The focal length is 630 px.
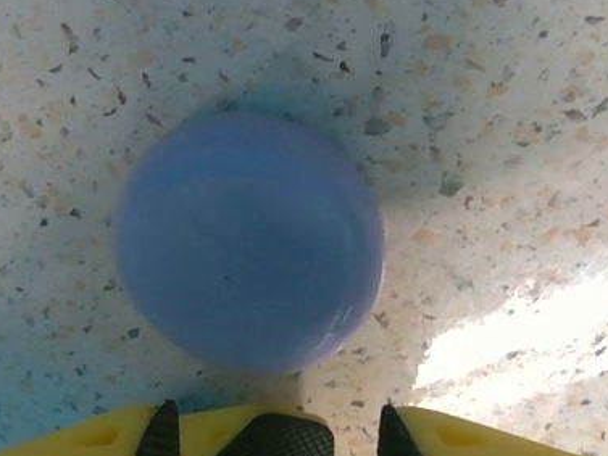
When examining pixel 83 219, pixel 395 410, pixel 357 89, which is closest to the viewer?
pixel 395 410

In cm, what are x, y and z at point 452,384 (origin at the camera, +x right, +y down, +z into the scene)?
(3.1, 3.2, 13.4)

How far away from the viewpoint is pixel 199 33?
11.0 centimetres

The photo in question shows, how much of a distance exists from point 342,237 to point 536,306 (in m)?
0.04

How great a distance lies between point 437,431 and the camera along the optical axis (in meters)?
0.08

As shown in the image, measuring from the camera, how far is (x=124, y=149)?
0.12 meters

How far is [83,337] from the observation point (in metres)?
0.15

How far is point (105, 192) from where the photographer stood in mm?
128

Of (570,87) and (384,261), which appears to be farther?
(384,261)

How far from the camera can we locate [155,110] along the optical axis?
0.12 metres

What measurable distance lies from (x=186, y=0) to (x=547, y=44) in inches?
2.38

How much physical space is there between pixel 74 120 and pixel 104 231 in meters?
0.03

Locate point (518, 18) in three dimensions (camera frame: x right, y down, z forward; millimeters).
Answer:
(34, -33, 100)

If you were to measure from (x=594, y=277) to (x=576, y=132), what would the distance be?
28 mm

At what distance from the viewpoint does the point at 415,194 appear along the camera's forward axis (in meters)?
0.12

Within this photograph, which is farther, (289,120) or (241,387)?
(241,387)

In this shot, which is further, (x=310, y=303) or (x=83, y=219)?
(x=83, y=219)

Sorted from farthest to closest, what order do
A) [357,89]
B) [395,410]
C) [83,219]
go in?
1. [83,219]
2. [357,89]
3. [395,410]

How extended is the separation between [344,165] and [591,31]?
0.145 ft

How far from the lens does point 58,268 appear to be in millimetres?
139

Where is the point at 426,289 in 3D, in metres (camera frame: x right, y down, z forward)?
(0.024, 0.012, 0.125)

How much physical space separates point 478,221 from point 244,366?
0.165 ft

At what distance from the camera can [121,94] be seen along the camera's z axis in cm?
11.8
